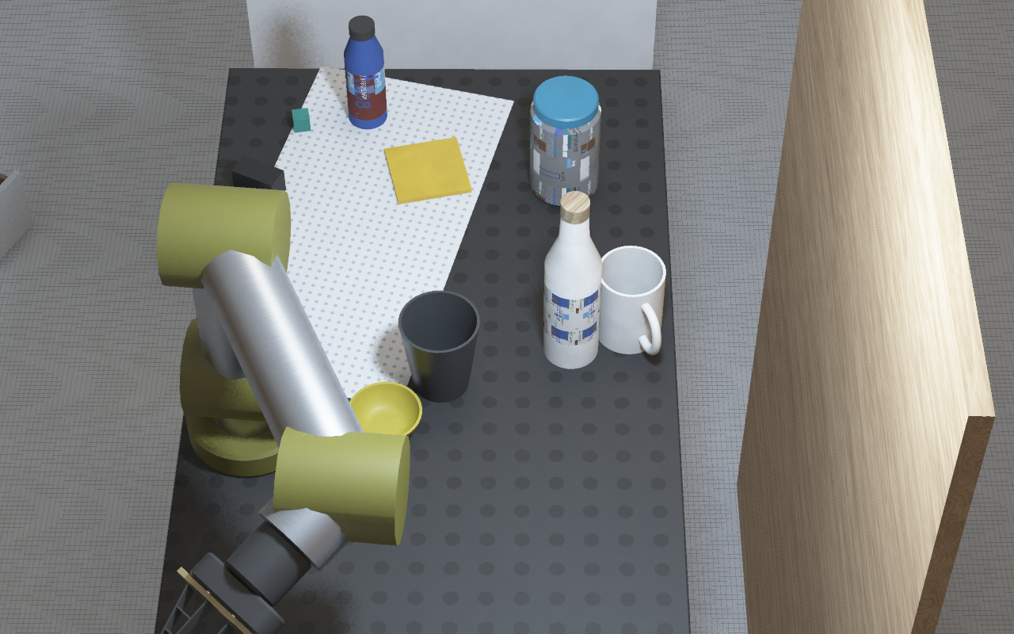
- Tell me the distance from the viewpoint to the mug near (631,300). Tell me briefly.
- About 227 centimeters.
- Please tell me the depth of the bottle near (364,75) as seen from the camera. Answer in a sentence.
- Its depth is about 250 centimeters.
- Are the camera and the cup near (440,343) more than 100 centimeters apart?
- Yes
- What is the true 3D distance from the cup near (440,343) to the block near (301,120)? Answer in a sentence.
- That's roughly 39 centimeters.
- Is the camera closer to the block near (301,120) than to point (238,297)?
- No
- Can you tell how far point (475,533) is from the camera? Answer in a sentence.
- Point (475,533) sits about 219 centimeters away.
